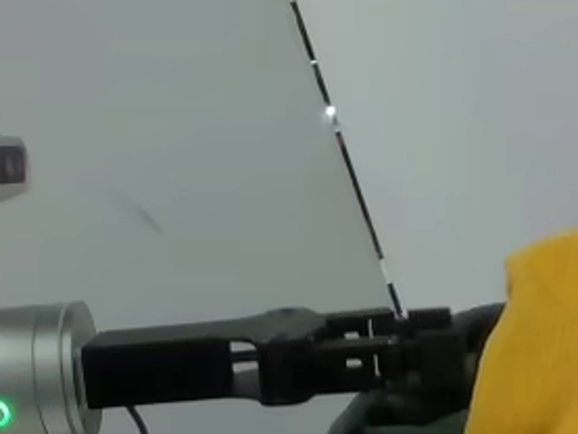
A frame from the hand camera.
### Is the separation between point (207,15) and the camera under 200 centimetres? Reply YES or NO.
YES.

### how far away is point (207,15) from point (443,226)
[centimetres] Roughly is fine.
Roughly 23 centimetres.

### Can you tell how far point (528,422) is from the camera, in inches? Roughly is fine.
Roughly 19 inches.

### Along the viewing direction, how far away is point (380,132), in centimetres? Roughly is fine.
Roughly 89 centimetres.

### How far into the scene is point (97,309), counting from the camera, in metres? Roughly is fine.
Roughly 0.84 metres.

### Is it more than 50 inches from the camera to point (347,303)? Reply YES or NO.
NO.

